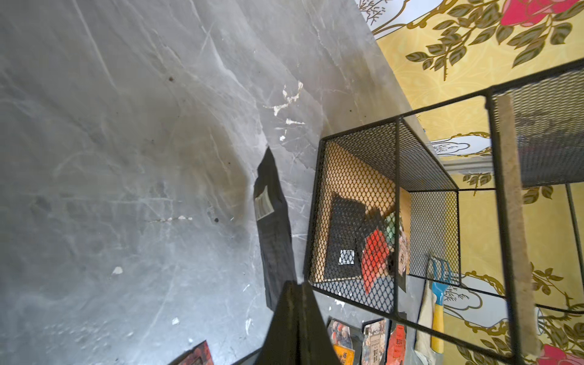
### Does the point at (461, 255) fall at a range of less than 2 m from the camera? Reply YES or NO.
YES

### Could you work out the distance between the point at (211, 193) and the point at (214, 281)? Reply in plain English.
Best guess: 0.063 m.

### The point at (130, 85) closer than the point at (293, 234)? Reply YES or NO.
YES

### Guess how far the point at (214, 281) is from the lens. Reply in plain English.
Around 0.156 m.

### Of the point at (211, 193) and the point at (59, 226), which has the smaller depth? Reply in plain English.
the point at (59, 226)

### Now find how far the point at (461, 255) is from the point at (293, 234). Reply in plain English.
0.780 m

### please estimate depth for the point at (176, 18)
Reply in plain English.
I'd estimate 0.148 m.

